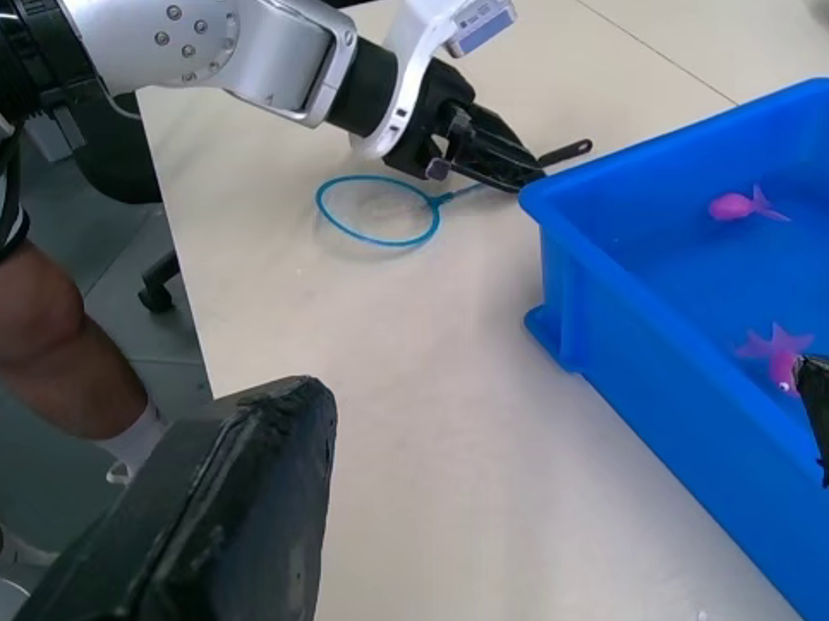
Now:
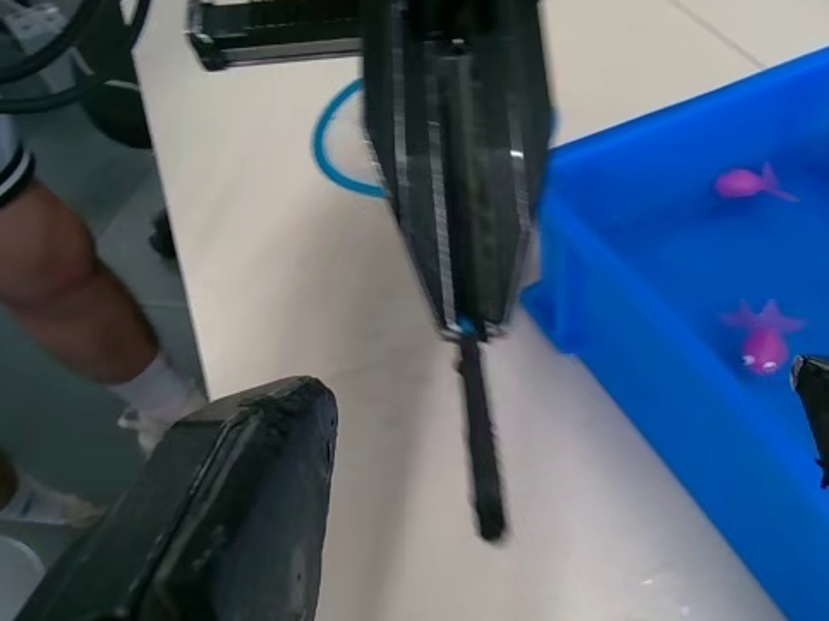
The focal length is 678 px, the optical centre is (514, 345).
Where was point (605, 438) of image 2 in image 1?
[612, 451]
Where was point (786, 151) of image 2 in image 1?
[772, 178]
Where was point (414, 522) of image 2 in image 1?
[427, 538]
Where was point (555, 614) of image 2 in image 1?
out of view
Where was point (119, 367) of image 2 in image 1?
[109, 420]
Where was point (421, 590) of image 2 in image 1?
[437, 605]
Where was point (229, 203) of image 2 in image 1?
[234, 240]
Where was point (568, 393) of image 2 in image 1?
[575, 410]
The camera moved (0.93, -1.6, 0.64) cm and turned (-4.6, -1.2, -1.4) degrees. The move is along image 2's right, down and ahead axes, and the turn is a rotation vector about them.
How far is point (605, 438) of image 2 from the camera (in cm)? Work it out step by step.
In image 1: (612, 451)
Lens distortion: small
Corrected for the turn = (612, 451) rotated by (4.6, 1.2, 1.4) degrees = (624, 399)
Disparity in y = 399 - 438 = -39 px
Pixels from centre = 399 - 345 = 54 px
Depth = (focal length * move down - pixels from centre * move ahead) / disparity = (678 * (-1.6) - 54 * 0.64) / (-39) = (-1084.8 - 34.56) / (-39) = -1119.36 / (-39) = 28.7 cm
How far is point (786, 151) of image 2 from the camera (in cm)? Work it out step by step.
In image 1: (772, 178)
Lens distortion: small
Corrected for the turn = (772, 178) rotated by (4.6, 1.2, 1.4) degrees = (799, 124)
Disparity in y = 124 - 151 = -27 px
Pixels from centre = 124 - 345 = -221 px
Depth = (focal length * move down - pixels from centre * move ahead) / disparity = (678 * (-1.6) - (-221) * 0.64) / (-27) = (-1084.8 - (-141.44)) / (-27) = -943.36 / (-27) = 34.9 cm
